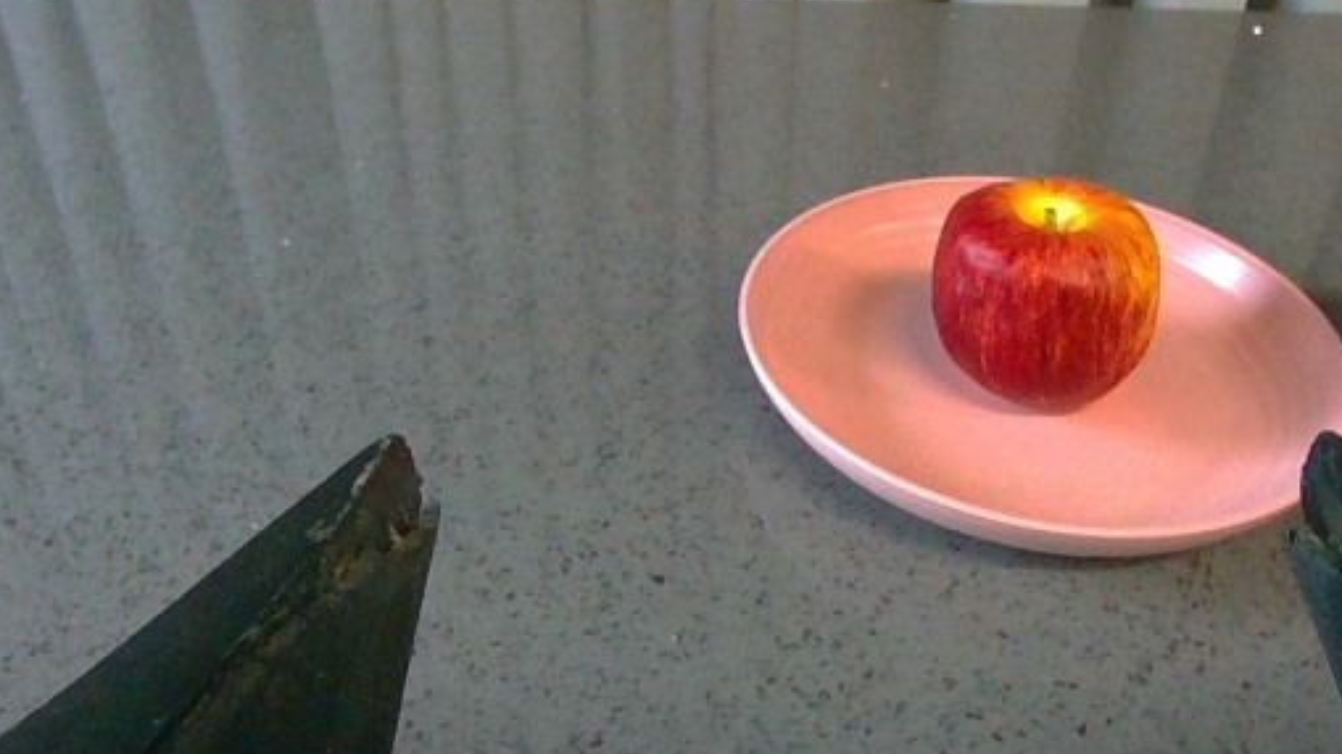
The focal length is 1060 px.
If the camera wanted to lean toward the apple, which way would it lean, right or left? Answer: Right
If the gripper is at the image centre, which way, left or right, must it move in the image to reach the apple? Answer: Right
